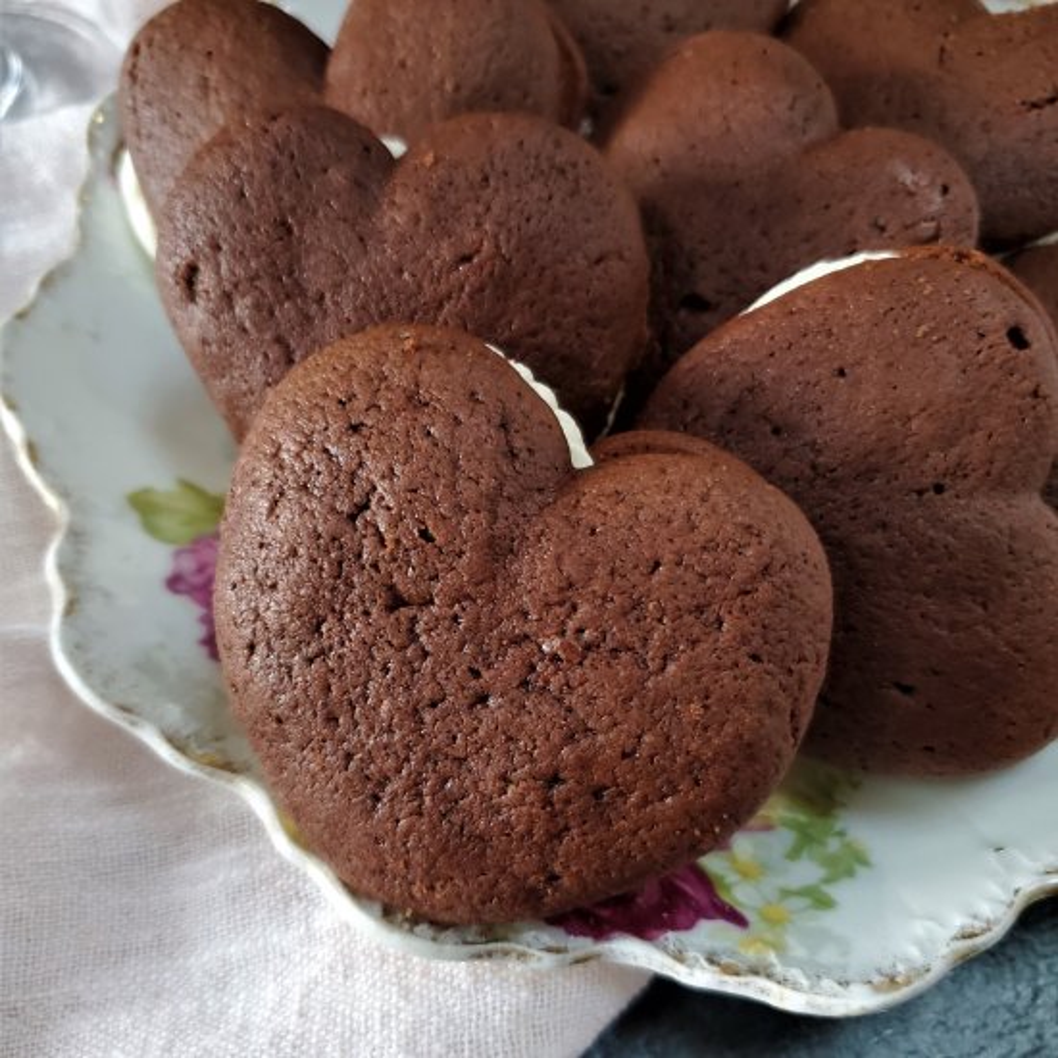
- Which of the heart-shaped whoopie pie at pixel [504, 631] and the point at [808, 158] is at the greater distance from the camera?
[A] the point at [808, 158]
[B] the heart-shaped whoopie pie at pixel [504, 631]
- A
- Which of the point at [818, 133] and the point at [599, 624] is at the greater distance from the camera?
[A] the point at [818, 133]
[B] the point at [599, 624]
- A
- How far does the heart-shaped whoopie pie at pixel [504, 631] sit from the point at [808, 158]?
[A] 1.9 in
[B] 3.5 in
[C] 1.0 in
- B
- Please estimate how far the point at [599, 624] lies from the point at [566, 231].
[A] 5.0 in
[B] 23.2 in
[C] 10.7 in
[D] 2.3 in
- D
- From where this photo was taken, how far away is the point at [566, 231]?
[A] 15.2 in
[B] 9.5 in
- B
